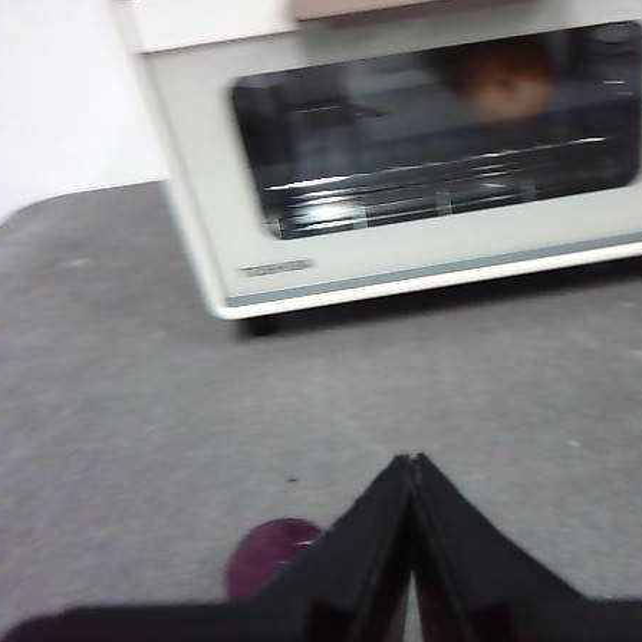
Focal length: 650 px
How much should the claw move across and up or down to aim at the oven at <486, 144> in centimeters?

4.1 cm right, 4.8 cm up

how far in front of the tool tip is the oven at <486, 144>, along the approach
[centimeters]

27.0 cm

